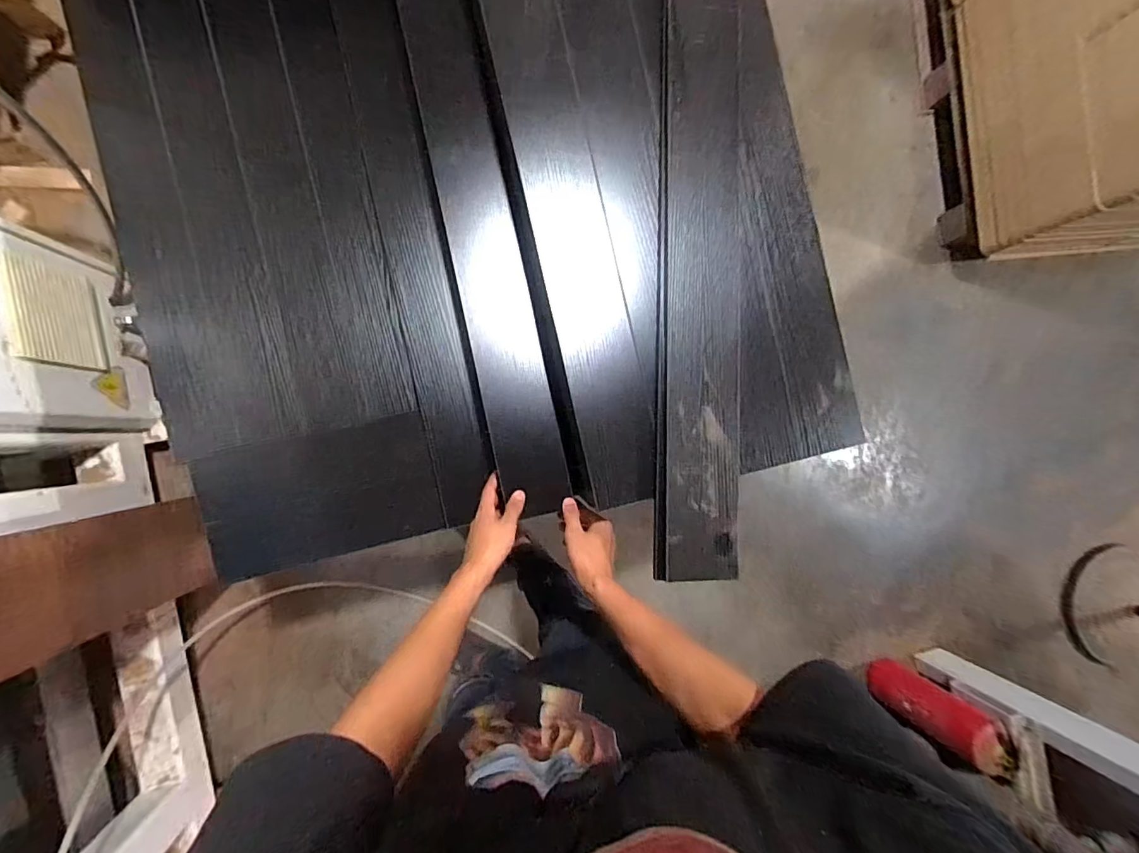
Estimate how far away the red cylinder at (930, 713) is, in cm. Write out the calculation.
Edge pixels: (865, 665), (1015, 769)
Actual size ≈ 48.1 cm
Apparent size = √((1015 − 865)² + (769 − 665)²) = 183 px
Focal length ≈ 500 px
Depth = focal length × actual size / apparent size = 500 × 48.1 / 183 = 131.4 cm
